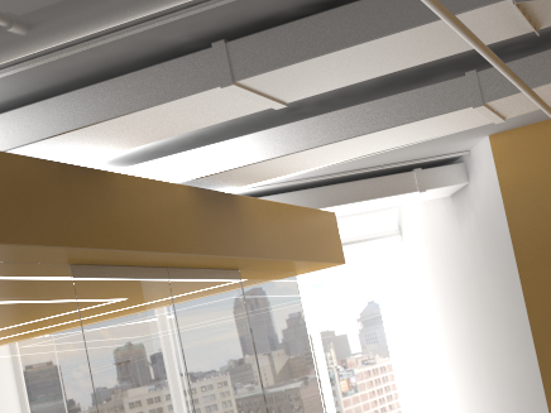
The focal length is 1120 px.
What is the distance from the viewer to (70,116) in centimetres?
863

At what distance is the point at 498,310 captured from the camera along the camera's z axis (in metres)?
15.1

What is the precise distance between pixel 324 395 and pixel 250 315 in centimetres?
922

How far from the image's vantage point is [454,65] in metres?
10.5

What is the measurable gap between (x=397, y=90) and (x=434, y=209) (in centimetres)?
659

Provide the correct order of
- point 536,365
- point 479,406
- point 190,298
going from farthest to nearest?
point 479,406
point 536,365
point 190,298

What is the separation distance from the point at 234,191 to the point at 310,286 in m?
7.74

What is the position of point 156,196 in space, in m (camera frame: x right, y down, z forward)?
(-1.08, -0.09, 10.31)

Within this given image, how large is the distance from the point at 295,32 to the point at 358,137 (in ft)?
8.71

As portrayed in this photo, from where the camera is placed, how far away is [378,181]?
1533cm

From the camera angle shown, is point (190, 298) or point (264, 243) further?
point (264, 243)

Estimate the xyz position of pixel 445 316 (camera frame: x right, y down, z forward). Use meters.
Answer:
(2.72, 1.76, 17.74)

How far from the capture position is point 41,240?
8.46m

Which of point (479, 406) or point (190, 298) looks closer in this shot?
point (190, 298)

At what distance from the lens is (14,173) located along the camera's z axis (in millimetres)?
8371

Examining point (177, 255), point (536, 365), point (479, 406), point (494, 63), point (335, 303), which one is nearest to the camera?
point (494, 63)

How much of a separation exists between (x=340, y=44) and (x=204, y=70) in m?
1.05

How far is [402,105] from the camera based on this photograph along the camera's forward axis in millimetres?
10307

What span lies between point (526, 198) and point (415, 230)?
464 cm

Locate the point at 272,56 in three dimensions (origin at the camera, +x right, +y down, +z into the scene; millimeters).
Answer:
(-16, -1056, 8017)

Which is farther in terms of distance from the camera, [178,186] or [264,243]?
[264,243]

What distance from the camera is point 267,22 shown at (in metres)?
8.21

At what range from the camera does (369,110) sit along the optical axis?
10426 millimetres
